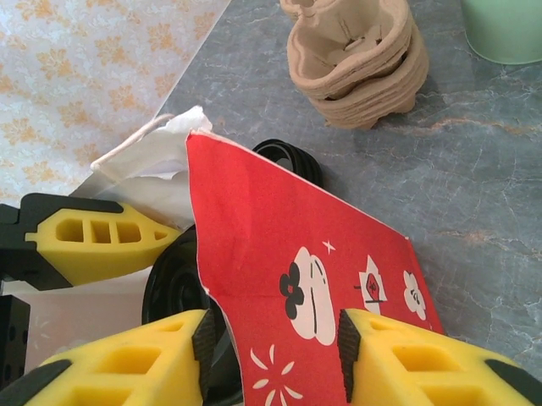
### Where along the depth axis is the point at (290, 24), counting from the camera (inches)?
18.8 inches

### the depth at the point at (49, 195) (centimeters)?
14.1 centimeters

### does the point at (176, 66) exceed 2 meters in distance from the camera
no

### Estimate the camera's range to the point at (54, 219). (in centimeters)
13.8 centimeters

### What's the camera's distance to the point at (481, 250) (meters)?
0.277 meters

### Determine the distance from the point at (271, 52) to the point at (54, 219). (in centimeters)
42.4 centimeters

